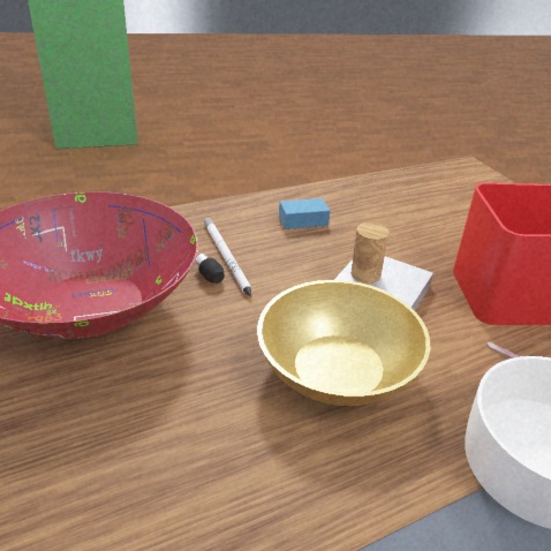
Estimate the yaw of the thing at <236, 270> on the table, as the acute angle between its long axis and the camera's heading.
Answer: 23°
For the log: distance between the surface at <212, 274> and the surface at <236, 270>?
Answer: 2.6 cm
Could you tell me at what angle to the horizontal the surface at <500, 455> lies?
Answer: 89°
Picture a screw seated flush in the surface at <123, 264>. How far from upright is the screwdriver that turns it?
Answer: 43°
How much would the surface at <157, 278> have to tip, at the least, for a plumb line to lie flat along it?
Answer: 46°
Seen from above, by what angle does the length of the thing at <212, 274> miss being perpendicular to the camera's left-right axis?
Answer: 35°
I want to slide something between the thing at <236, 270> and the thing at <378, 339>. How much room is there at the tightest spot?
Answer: 5.3 cm
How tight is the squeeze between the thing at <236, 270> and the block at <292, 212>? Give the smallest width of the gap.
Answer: 6.8 cm
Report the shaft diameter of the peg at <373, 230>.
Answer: 2.8 cm
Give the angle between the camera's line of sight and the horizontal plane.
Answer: 36°
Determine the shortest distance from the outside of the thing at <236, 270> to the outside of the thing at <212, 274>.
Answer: 0.9 cm
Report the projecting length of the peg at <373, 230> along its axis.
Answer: 4.7 cm
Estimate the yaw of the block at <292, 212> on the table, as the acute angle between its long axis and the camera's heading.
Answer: 75°
